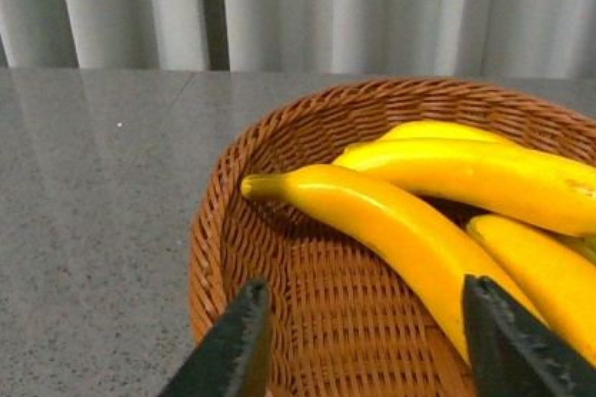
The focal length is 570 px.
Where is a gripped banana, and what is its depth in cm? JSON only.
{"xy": [560, 194], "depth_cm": 27.7}
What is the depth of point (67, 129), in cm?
50.5
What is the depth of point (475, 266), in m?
0.27
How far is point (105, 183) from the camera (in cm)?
42.5
